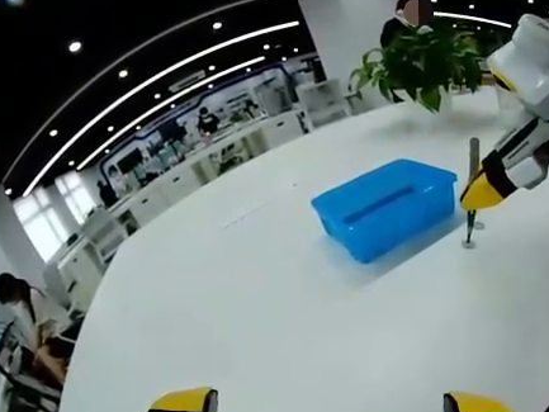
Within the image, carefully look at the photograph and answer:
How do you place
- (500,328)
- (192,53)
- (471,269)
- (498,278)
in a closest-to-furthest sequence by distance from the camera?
(500,328), (498,278), (471,269), (192,53)

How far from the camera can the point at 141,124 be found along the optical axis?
486.8 centimetres

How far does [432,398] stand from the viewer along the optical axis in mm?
126

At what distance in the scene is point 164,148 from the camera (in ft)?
16.621

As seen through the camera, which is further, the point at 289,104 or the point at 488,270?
the point at 289,104

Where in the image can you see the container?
(384, 203)

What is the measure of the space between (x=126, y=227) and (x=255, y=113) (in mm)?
3394

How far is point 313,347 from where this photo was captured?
0.218 m

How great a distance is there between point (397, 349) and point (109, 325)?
55.7cm

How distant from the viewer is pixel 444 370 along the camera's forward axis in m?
0.140

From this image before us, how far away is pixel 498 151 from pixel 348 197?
0.728ft

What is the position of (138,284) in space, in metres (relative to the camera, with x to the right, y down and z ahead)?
(-0.324, 0.159, 0.548)

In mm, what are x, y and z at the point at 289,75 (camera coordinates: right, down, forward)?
(167, -2632, 4923)

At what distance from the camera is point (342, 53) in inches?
116.26

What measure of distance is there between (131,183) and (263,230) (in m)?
5.461

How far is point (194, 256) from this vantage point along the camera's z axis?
0.522 meters

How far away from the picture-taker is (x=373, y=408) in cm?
14.3
